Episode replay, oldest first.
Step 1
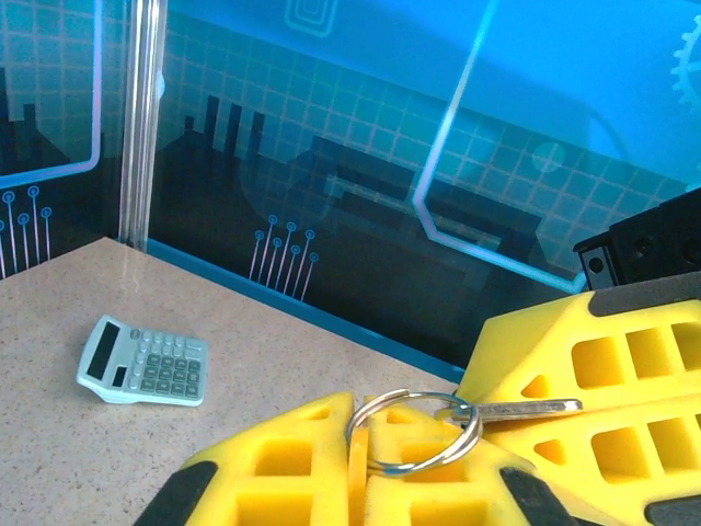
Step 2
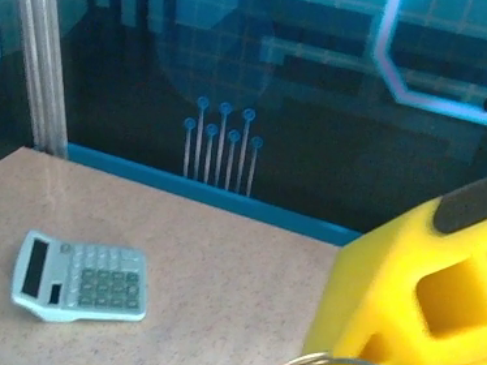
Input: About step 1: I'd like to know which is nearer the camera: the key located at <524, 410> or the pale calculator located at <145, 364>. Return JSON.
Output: {"estimate": "key"}
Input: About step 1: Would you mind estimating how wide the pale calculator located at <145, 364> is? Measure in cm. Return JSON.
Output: {"estimate_cm": 14.6}
